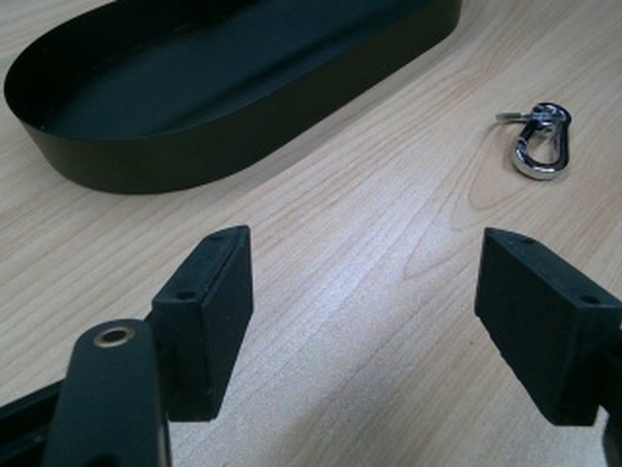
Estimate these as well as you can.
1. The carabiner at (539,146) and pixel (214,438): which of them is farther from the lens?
The carabiner at (539,146)
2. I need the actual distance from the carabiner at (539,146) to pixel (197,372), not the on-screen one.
0.186 meters
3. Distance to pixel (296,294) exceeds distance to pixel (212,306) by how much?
0.080 meters
